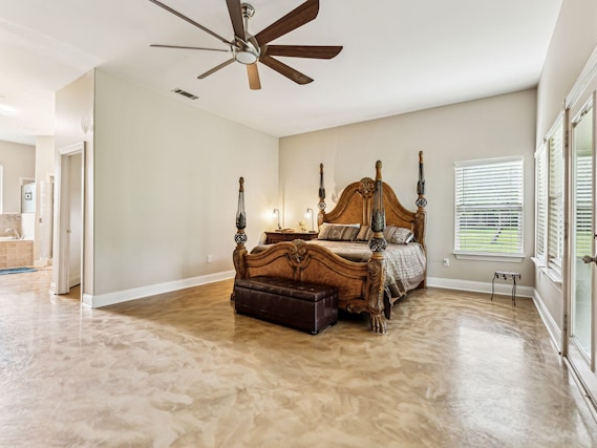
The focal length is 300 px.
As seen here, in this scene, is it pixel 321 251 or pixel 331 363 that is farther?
pixel 321 251

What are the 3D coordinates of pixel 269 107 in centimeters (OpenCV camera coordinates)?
(-50, -197, 516)

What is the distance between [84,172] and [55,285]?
1.89 m

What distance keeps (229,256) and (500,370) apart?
4582 millimetres

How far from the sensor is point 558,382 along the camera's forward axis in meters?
2.10

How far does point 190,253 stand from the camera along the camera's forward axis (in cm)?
513

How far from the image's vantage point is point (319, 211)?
6133mm

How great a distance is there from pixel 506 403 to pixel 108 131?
4929mm

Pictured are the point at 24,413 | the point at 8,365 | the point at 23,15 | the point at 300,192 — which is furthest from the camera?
the point at 300,192

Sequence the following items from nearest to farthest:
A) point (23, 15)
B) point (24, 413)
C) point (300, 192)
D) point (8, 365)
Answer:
point (24, 413) < point (8, 365) < point (23, 15) < point (300, 192)

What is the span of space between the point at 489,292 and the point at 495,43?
338 cm

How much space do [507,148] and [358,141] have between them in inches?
95.7

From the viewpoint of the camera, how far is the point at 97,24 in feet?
9.93

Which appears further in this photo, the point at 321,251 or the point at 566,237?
the point at 321,251

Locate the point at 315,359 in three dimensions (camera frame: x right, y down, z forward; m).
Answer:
(0.14, 1.10, 2.48)

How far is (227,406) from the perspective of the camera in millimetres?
1842

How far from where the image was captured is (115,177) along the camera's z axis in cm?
412

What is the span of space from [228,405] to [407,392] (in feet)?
3.76

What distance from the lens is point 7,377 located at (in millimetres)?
2190

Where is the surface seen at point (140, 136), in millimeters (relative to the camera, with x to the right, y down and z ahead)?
(-2274, -1249, 4399)

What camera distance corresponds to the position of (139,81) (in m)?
4.27

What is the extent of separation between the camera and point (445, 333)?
304 cm

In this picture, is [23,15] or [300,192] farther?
[300,192]
